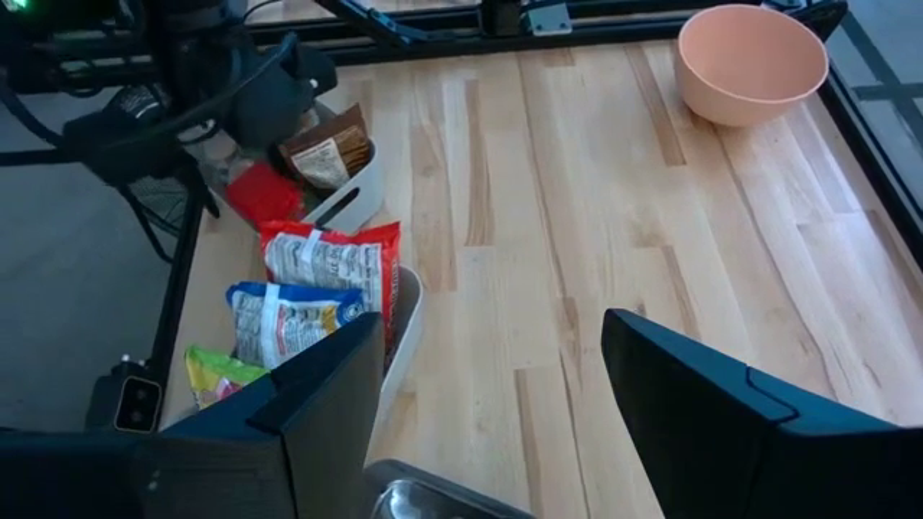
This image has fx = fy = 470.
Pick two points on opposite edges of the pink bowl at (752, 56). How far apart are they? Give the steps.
Actual size ≈ 15.0 cm
Opposite edges: (675, 65), (828, 65)
Size in pixels = 828 - 675 = 153 px
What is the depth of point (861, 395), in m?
0.401
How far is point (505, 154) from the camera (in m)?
0.534
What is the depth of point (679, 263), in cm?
46.5
